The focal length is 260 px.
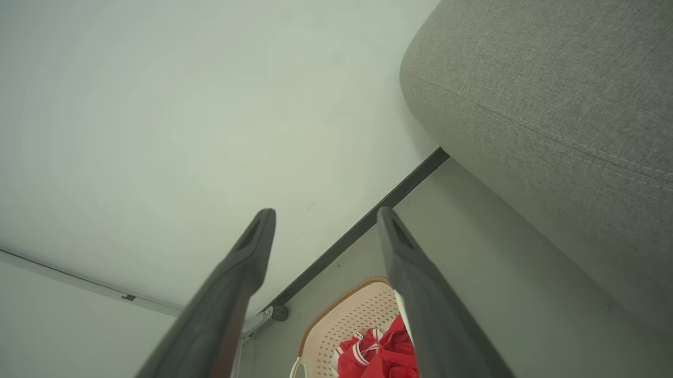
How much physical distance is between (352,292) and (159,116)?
542mm

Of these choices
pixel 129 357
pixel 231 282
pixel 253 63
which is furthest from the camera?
pixel 129 357

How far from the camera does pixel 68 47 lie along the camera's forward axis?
420mm

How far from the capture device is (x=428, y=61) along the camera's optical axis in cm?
36.0

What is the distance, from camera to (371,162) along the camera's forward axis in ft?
2.176

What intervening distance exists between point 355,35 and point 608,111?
45.2 centimetres

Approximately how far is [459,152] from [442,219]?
10.65 inches

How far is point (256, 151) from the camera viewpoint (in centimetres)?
60.8

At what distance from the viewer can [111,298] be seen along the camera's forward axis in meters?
0.782

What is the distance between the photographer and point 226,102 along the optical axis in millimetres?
529

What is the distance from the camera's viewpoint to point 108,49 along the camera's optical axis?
1.427 ft

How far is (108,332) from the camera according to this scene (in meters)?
0.720

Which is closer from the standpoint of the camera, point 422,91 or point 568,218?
point 568,218

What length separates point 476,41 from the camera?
0.278 meters

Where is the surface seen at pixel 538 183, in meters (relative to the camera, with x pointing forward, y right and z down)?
(0.220, 0.178, -0.024)

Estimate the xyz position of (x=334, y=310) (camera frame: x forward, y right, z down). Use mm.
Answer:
(558, -4, 217)

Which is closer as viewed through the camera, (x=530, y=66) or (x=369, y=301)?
(x=530, y=66)

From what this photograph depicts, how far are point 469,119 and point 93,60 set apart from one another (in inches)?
25.10

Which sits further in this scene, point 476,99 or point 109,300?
point 109,300

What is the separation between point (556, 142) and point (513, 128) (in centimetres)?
4.4

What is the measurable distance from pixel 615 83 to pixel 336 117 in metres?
0.484

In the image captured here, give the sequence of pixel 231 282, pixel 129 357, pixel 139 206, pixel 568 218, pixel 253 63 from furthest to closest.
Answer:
pixel 129 357
pixel 139 206
pixel 253 63
pixel 568 218
pixel 231 282

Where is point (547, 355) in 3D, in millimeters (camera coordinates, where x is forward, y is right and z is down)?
(365, 315, 216)
